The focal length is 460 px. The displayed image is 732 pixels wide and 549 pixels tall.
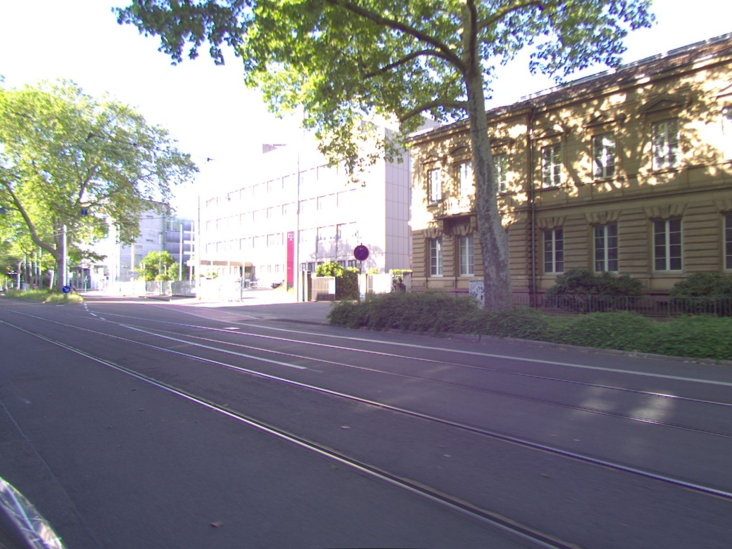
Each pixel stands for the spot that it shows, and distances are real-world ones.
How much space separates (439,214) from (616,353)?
17917 millimetres

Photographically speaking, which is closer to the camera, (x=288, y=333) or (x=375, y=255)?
(x=288, y=333)

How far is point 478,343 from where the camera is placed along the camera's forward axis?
10.3m

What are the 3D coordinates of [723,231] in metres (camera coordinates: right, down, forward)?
(14.25, -1.68, 17.81)

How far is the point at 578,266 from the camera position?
18999 mm

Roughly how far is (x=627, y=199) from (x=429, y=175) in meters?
11.4

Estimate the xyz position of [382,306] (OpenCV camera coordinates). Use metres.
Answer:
(0.57, 1.05, 15.18)

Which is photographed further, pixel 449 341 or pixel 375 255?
pixel 375 255

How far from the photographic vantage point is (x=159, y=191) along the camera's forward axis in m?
49.7

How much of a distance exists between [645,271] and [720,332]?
12.1m

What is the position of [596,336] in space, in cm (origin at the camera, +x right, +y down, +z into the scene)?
(529, 139, 1032)

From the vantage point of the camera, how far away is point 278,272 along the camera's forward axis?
77804 millimetres

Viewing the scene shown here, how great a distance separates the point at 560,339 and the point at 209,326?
10116 mm

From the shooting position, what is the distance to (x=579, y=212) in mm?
21573

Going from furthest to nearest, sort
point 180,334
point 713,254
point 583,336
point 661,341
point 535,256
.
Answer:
point 535,256
point 713,254
point 180,334
point 583,336
point 661,341

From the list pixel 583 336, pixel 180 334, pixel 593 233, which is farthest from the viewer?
pixel 593 233

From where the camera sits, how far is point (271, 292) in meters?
45.7

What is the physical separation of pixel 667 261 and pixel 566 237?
535cm

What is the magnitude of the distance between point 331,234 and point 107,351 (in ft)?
196

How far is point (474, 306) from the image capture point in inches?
548

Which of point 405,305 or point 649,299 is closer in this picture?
point 405,305

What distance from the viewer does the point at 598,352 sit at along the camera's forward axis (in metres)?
9.02

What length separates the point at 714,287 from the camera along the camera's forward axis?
16.0 m
